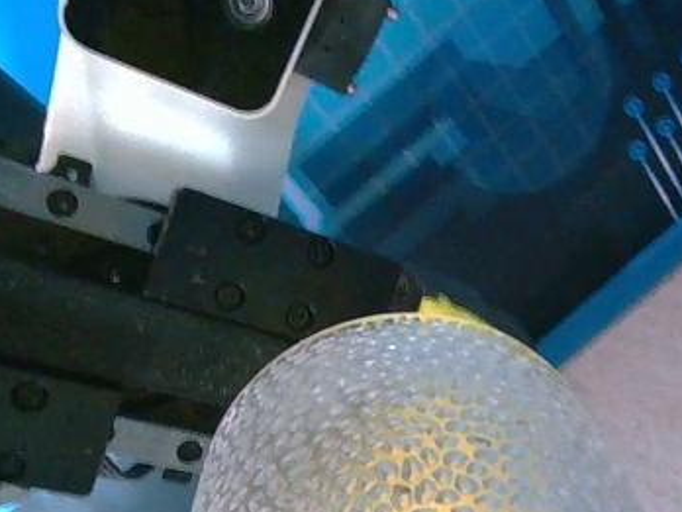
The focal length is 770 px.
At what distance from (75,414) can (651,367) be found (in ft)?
1.890

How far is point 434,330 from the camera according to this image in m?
0.104

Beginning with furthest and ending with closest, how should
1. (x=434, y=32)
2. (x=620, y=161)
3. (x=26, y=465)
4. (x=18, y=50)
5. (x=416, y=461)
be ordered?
(x=620, y=161), (x=434, y=32), (x=18, y=50), (x=26, y=465), (x=416, y=461)

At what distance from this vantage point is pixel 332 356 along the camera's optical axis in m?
0.101

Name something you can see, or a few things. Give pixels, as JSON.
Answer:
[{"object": "clear dimpled cup", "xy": [416, 497]}]

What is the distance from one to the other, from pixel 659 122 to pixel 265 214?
68.2cm

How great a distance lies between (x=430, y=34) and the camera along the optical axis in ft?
2.252

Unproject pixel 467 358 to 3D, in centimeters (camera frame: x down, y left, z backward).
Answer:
(1.3, -1.6, -9.8)

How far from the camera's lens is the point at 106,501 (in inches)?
29.00

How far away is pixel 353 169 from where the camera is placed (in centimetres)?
70.4

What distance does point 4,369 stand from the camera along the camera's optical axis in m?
0.153

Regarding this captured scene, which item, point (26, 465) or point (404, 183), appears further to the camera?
point (404, 183)

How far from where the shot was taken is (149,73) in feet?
0.514

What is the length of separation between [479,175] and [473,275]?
0.098 m

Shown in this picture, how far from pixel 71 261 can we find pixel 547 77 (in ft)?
2.047

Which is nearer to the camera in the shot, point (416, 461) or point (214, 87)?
point (416, 461)

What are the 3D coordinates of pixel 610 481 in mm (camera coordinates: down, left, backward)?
(26, -32, -85)

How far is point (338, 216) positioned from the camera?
0.712 metres
